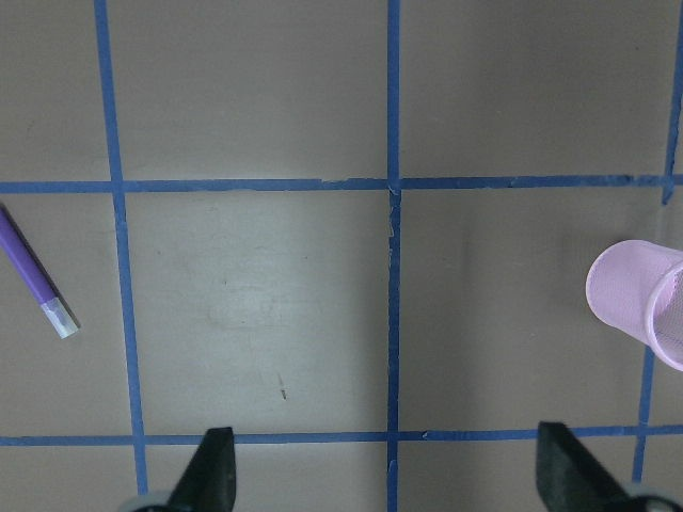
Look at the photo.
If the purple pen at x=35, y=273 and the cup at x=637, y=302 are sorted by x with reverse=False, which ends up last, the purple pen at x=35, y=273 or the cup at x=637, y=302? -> The cup
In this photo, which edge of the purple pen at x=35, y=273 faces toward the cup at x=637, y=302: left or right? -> Right
